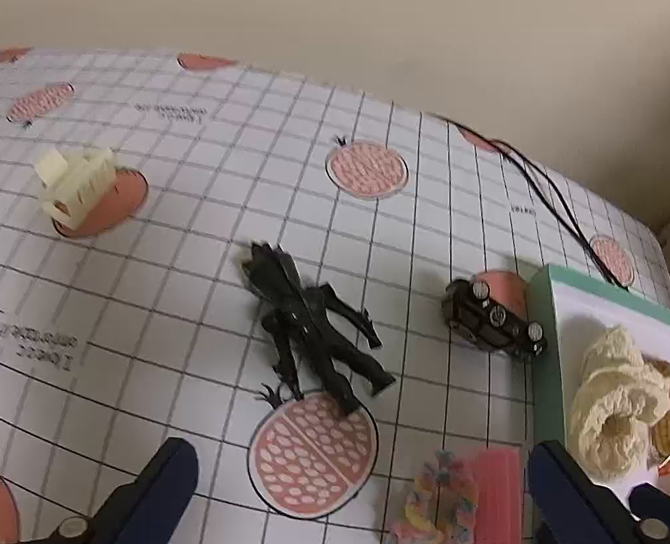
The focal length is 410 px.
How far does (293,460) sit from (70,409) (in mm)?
122

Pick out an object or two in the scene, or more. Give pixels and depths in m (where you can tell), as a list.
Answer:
- cream hair clip (76, 186): 0.211 m
- black cord (554, 199)
- pastel scrunchie (438, 506): 0.160 m
- black toy car (494, 321): 0.225 m

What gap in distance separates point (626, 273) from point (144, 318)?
42.5 centimetres

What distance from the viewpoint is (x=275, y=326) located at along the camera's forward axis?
20.1cm

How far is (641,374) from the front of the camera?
0.202 meters

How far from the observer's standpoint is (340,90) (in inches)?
14.56

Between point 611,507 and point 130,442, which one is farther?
point 130,442

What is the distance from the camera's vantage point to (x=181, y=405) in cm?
18.8

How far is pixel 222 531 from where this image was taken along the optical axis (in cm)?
15.8

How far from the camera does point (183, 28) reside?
15.75 inches

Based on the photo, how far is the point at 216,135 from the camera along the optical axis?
0.300 m

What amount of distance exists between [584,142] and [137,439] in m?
0.541

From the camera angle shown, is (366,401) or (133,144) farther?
(133,144)

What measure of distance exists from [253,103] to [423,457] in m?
0.306

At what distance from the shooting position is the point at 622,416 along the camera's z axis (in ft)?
0.700

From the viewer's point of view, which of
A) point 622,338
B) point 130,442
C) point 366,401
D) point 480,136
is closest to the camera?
point 130,442

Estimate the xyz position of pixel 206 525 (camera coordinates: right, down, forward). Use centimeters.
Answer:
(-6.3, 11.7, 15.7)

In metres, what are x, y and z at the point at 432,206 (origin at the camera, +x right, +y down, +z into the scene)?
(0.075, -0.052, 0.308)
